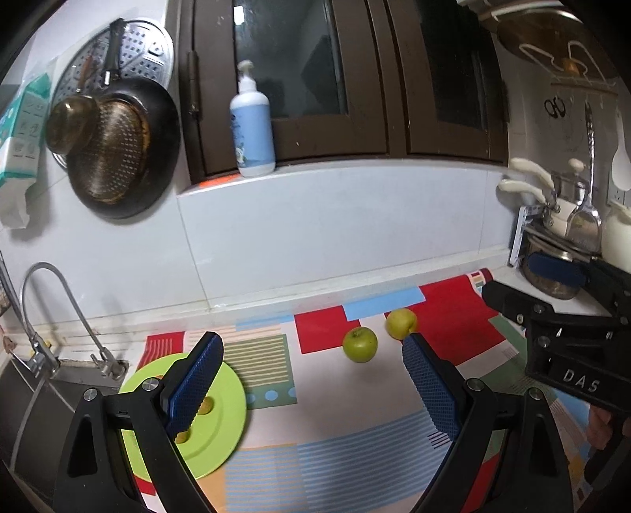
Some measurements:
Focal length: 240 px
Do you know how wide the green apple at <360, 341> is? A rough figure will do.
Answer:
about 5 centimetres
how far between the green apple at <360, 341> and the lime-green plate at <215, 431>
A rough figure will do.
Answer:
about 22 centimetres
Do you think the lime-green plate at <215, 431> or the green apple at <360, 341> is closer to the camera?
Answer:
the lime-green plate
